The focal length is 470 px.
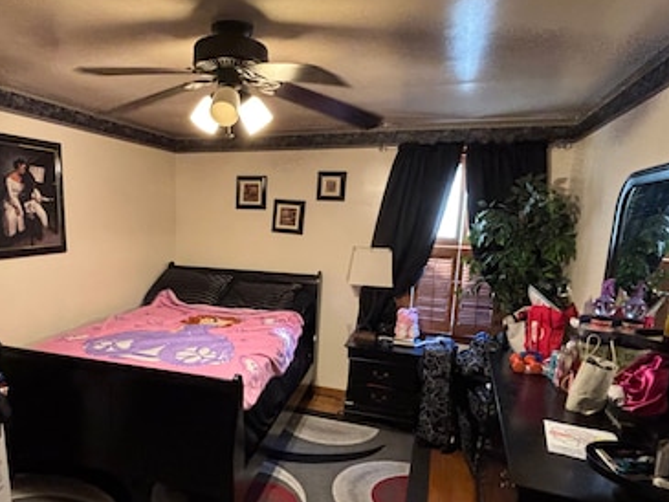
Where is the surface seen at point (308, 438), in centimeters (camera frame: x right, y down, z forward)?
(-20, 135, 325)

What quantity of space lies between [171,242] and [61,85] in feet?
6.35

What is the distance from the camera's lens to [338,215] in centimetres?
400

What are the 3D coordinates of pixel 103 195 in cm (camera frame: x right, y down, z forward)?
(-174, -42, 332)

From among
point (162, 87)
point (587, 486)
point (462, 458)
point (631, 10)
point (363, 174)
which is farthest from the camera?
point (363, 174)

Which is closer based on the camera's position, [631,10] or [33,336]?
[631,10]

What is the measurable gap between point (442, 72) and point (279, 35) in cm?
89

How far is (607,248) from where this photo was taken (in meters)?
2.66

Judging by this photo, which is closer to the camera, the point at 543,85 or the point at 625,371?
the point at 625,371

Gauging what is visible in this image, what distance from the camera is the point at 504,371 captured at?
2492 millimetres

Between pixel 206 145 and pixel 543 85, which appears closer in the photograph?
pixel 543 85

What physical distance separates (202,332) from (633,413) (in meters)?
2.33

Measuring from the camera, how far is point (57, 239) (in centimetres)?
287

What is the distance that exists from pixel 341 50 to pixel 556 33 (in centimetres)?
78

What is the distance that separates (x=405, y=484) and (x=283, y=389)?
926 millimetres

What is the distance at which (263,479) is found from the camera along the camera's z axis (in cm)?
266

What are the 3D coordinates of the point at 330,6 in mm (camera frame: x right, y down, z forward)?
(-35, -801, 1679)

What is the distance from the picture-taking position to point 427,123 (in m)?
3.65

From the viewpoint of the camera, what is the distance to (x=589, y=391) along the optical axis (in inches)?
75.7

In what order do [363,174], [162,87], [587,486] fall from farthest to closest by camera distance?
[363,174]
[162,87]
[587,486]

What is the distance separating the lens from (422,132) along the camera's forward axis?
3.78 meters

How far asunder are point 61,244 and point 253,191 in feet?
5.58

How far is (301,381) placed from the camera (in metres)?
3.69
